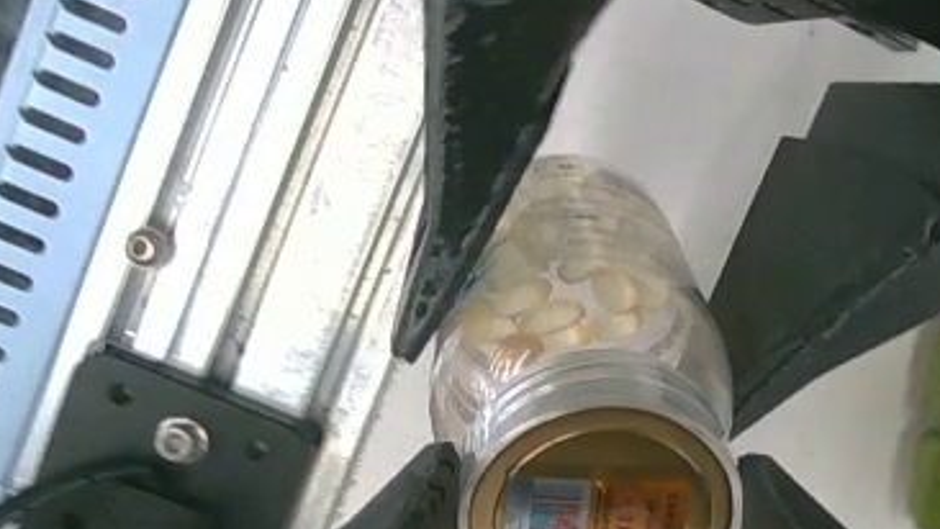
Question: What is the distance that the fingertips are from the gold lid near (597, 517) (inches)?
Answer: Roughly 0.5 inches.

